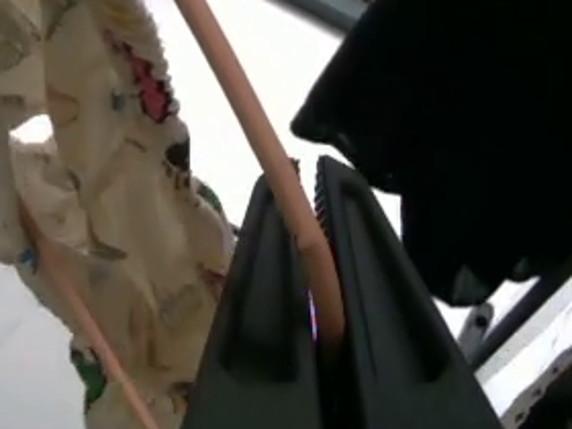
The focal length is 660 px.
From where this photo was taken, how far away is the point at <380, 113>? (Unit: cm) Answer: Approx. 62.3 cm.
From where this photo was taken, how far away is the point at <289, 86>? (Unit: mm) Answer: Approx. 1580 mm.
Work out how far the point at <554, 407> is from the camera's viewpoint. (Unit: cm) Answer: Approx. 107.3 cm.
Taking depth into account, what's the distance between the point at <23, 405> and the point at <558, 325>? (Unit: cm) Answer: Approx. 100.8 cm.
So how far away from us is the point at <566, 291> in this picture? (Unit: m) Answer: Approx. 1.384 m.
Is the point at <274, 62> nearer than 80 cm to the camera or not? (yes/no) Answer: No.
